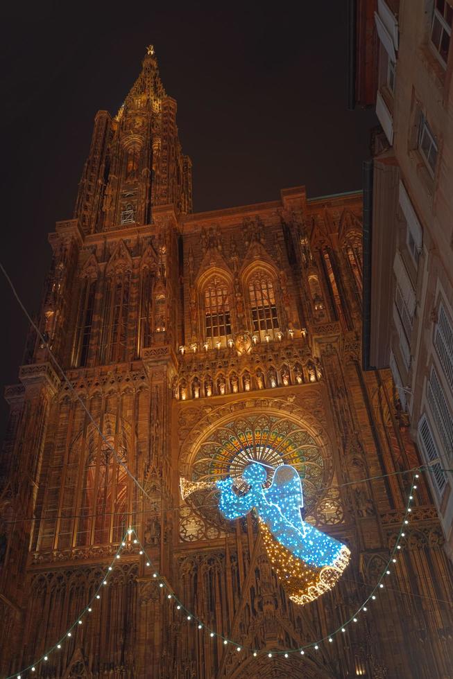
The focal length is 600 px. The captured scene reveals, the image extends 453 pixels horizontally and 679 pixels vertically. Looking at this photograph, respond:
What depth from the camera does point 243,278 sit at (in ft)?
89.4

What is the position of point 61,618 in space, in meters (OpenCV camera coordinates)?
(-4.98, 8.43, 18.19)

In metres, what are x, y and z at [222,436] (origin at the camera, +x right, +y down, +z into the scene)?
(-0.15, 3.59, 22.22)

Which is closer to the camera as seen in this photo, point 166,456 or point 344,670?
point 344,670

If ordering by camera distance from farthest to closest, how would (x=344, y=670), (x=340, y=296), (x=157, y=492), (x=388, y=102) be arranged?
1. (x=340, y=296)
2. (x=157, y=492)
3. (x=344, y=670)
4. (x=388, y=102)

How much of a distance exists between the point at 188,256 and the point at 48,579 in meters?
15.5

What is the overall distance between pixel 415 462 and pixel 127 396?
35.2ft

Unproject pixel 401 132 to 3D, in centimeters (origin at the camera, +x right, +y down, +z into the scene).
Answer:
(346, -410, 1192)

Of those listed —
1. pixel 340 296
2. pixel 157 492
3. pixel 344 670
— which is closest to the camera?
pixel 344 670

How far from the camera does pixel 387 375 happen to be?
22.4m

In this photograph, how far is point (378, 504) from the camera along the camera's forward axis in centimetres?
1900

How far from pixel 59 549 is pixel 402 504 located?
11127mm

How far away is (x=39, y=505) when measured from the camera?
20.8m

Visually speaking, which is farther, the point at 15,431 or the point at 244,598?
the point at 15,431

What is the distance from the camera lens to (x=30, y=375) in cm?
2289

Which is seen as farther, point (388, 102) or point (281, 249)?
point (281, 249)

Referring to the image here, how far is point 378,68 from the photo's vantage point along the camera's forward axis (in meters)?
13.4

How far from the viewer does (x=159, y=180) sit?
31797mm

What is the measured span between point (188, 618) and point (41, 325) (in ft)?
43.5

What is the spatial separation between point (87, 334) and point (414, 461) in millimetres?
14427

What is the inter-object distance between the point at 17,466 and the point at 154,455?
15.3 ft

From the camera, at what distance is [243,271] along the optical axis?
89.7 ft

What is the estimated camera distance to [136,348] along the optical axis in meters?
24.8
